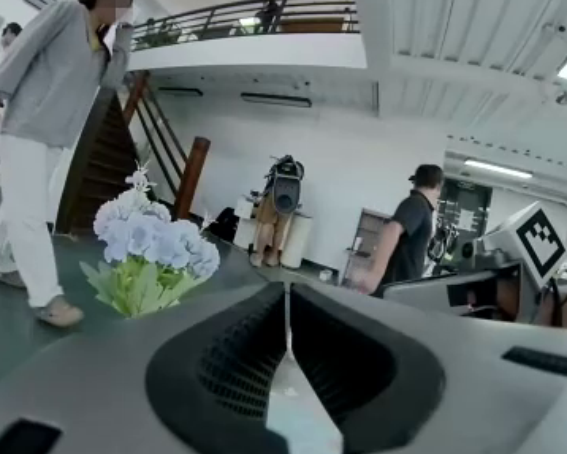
camera depth of the point at 369,22 - 136 centimetres.
depth of the point at 384,3 - 115 centimetres.
distance from camera to the point at 328,97 - 305 centimetres.
estimated 3D distance, the point at 216,182 to the point at 380,143 - 254 centimetres.
the point at 369,22 distance from the point at 262,51 - 142 centimetres.
closer to camera (the point at 216,182 vs the point at 380,143) - The point at 380,143.
